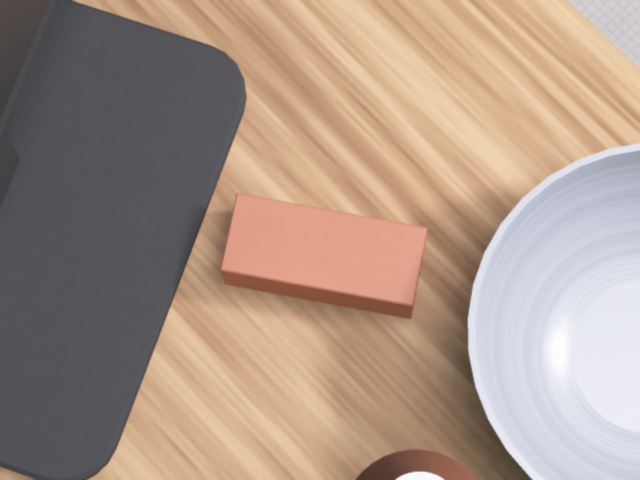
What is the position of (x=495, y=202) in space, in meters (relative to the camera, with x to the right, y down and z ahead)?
(0.083, -0.018, 0.803)

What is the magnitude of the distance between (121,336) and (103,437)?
0.154 ft

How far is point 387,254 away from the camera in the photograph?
767 mm

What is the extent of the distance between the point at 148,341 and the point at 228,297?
1.70 inches

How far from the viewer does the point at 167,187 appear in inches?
31.42

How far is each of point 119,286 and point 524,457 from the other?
0.664ft

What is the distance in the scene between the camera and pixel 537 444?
749 millimetres

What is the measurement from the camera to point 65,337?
2.565ft

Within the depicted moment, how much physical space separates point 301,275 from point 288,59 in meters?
0.12

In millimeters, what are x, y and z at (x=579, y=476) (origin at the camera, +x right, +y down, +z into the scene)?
(114, 104, 748)

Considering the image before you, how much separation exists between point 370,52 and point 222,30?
0.238ft

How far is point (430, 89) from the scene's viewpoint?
0.82m

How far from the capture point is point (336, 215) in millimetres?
772

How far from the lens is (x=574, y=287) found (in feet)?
2.58

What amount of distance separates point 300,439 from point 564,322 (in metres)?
0.13

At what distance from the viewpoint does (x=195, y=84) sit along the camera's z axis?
81.0 centimetres

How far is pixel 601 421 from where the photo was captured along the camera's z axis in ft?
2.53

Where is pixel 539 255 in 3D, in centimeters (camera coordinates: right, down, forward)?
(9.9, 0.7, 77.2)
